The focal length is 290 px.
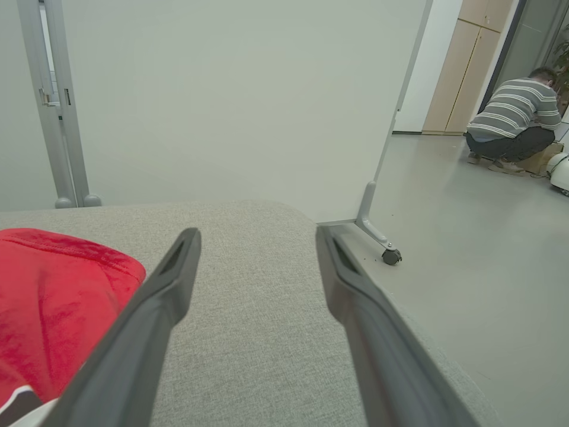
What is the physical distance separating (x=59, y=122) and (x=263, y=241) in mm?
530

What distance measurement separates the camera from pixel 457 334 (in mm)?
934

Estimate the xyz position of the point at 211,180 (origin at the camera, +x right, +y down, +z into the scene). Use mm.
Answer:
(-204, -92, 804)

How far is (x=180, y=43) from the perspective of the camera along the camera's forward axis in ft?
1.98

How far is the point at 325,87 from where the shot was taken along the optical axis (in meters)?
0.85

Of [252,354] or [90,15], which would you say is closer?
[252,354]

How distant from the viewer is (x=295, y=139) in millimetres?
885

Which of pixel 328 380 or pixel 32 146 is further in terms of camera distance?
pixel 32 146

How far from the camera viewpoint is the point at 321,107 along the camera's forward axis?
0.88m

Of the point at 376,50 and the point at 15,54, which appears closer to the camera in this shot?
the point at 15,54

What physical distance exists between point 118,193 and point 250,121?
0.39 metres

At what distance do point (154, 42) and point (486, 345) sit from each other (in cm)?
117.7

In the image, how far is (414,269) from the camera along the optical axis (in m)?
1.21

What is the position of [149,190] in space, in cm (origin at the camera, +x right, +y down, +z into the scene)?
(-35.2, -6.1, 73.0)

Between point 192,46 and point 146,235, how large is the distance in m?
0.47

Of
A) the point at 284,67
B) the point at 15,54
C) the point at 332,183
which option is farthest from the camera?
the point at 332,183

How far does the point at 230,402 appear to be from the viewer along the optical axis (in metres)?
0.21

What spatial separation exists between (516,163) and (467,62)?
5.086ft

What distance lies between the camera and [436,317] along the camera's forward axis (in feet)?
3.22

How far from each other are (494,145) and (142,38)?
275.5 centimetres

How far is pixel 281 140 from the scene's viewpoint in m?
0.86

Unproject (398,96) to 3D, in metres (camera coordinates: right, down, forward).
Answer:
(0.370, -0.381, 1.004)

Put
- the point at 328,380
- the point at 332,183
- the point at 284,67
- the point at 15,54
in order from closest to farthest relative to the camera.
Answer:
the point at 328,380
the point at 15,54
the point at 284,67
the point at 332,183
